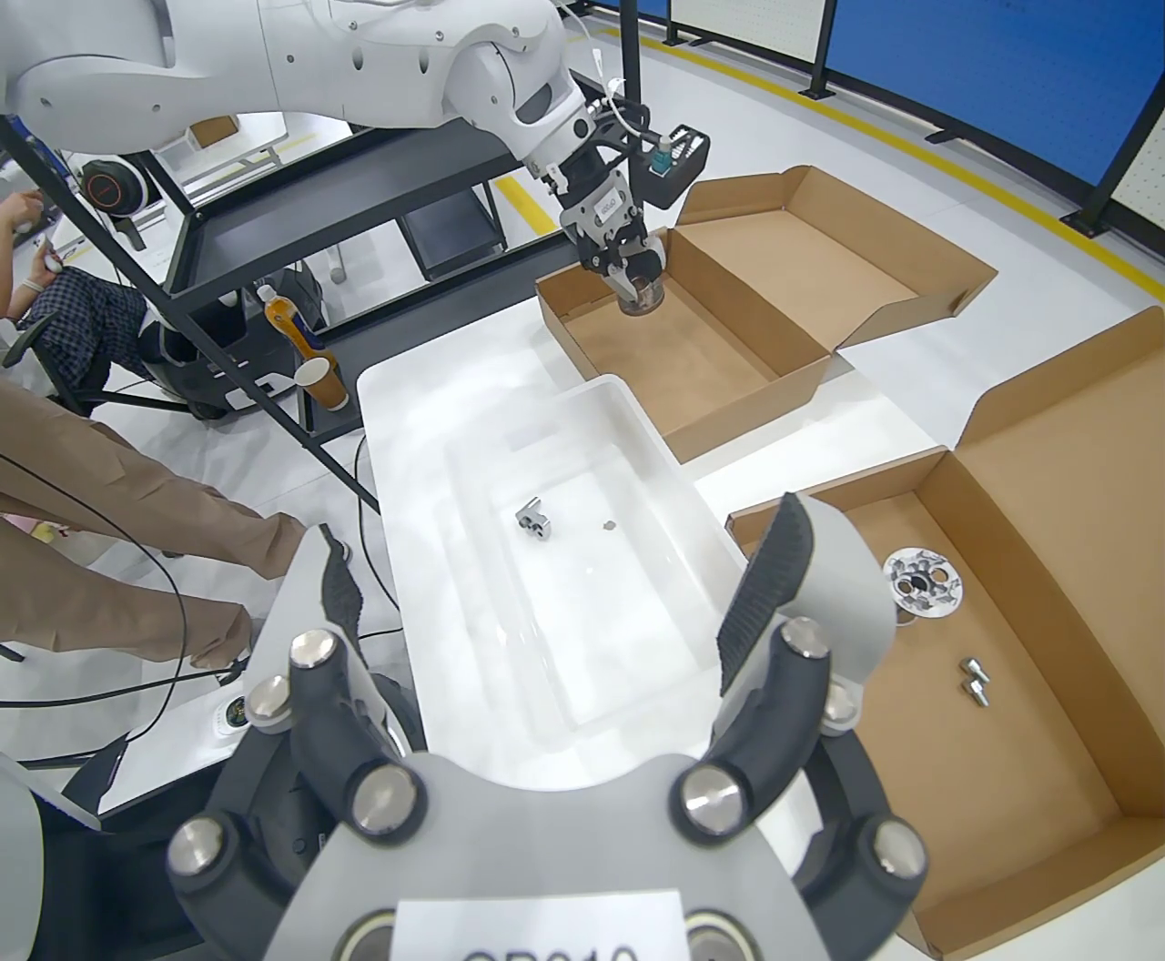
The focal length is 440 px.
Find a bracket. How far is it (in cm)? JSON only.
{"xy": [536, 520], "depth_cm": 46.1}
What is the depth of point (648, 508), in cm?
46.0
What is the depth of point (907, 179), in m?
1.518
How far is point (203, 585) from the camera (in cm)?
127.1
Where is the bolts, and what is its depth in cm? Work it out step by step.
Position in the image: (975, 684)
Edges: (973, 657), (977, 704)
Span in pixels = √((977 − 973)² + (704 − 657)²) = 47 px
Physical span ≈ 3.6 cm
Depth = focal length × physical span ÷ span in pixels = 440 × 3.6 ÷ 47 = 33.7 cm
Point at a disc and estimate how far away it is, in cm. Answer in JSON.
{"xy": [921, 583], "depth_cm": 33.1}
